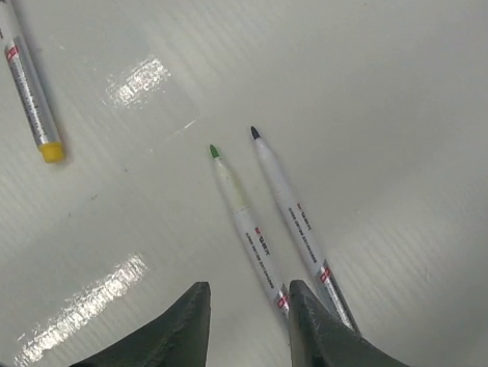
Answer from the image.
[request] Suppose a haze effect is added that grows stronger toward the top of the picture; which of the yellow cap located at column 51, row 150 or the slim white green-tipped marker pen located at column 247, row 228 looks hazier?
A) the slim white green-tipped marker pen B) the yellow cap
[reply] B
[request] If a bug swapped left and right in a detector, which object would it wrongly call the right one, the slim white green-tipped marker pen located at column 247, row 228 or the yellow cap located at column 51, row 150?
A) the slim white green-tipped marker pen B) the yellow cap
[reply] B
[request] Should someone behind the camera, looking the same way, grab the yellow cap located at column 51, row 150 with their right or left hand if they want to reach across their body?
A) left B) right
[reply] B
